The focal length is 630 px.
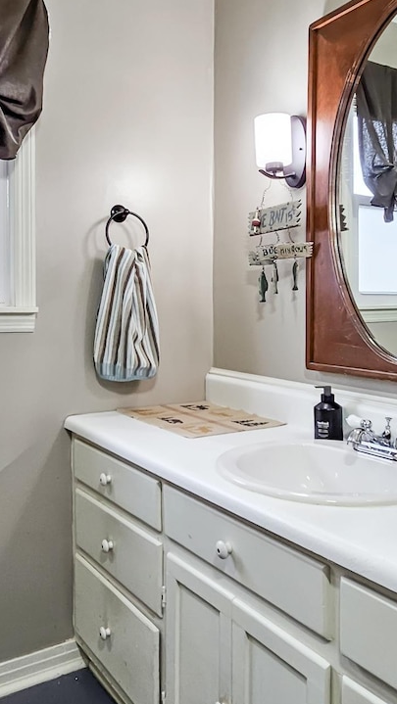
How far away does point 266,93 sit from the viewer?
2.04m

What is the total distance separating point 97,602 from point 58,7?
6.06ft

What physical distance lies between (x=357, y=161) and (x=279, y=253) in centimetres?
37

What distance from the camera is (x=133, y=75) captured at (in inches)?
83.5

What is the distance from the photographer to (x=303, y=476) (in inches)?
63.8

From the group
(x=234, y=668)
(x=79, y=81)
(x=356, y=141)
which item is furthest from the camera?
(x=79, y=81)

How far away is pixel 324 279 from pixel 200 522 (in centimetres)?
80

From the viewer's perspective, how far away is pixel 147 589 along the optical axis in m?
1.62

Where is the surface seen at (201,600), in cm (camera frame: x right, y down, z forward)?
(1, 54, 140)

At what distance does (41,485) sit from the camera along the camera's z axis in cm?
204

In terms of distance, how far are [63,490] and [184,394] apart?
21.2 inches

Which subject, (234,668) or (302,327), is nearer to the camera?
(234,668)

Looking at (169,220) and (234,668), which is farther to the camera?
(169,220)

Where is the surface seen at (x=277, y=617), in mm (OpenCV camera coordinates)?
(145, 483, 1181)

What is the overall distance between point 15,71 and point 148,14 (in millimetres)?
588

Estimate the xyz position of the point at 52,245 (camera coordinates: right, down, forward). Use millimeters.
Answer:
(-465, -341, 1995)

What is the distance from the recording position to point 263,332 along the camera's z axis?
6.88 ft

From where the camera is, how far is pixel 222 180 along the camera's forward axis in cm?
227

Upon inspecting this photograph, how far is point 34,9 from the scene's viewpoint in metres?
1.88

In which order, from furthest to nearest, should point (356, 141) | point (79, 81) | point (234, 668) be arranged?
point (79, 81)
point (356, 141)
point (234, 668)

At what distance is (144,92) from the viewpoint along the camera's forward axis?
7.05 feet

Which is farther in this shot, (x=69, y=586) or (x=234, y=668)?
(x=69, y=586)

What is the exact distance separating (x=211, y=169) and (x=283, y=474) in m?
1.23
